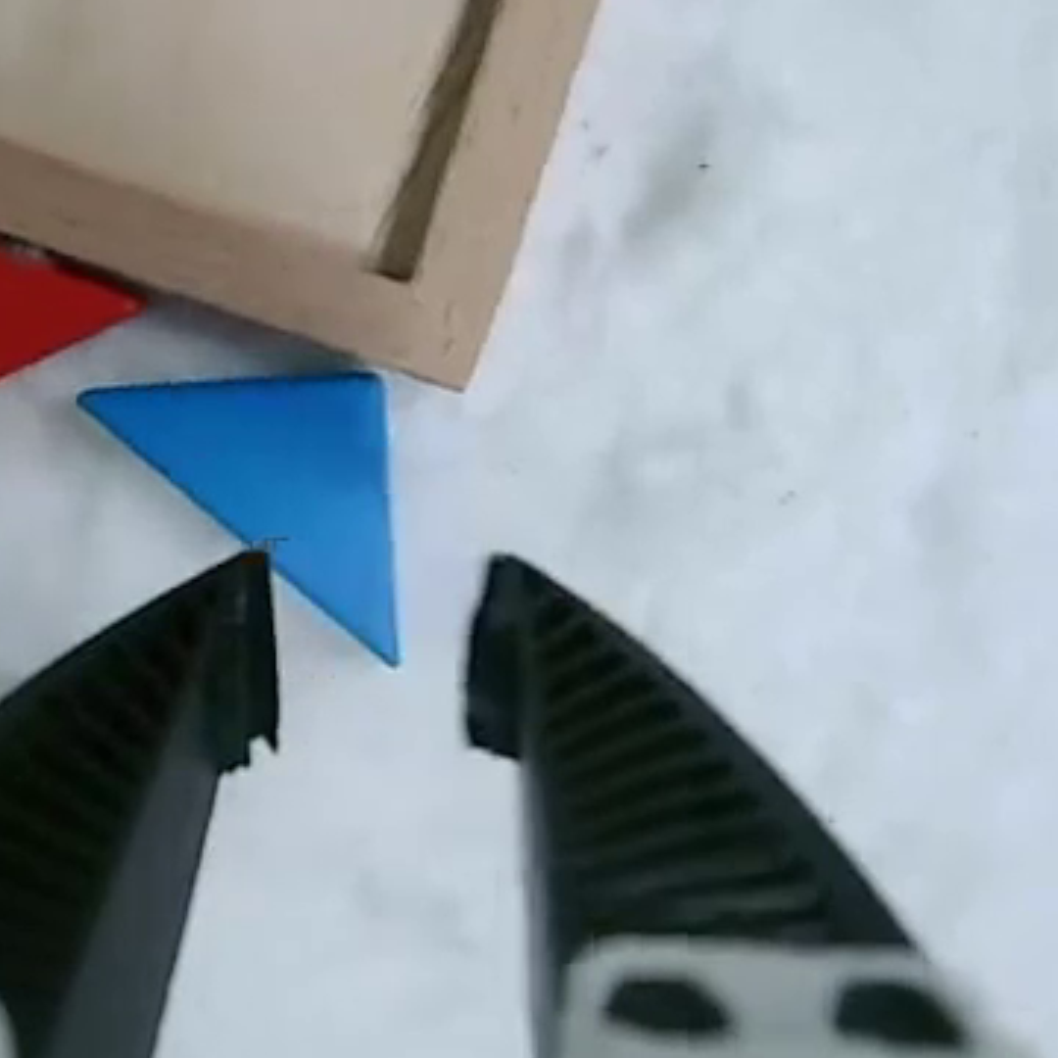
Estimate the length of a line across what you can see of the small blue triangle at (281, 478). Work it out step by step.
Real span ≈ 2.5 cm
Edge pixels: (232, 537), (370, 373)
Apparent span = sqrt((370 - 232)^2 + (537 - 373)^2) = 214 px
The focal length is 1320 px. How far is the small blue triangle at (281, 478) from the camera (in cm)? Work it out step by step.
Depth = focal length * real span / apparent span = 1320 * 2.5 / 214 = 15.4 cm
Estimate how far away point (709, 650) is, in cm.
16.0
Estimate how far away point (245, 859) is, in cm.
16.3
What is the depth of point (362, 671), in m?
0.159
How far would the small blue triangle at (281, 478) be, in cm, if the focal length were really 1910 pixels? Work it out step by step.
Depth = focal length * real span / apparent span = 1910 * 2.5 / 214 = 22.3 cm
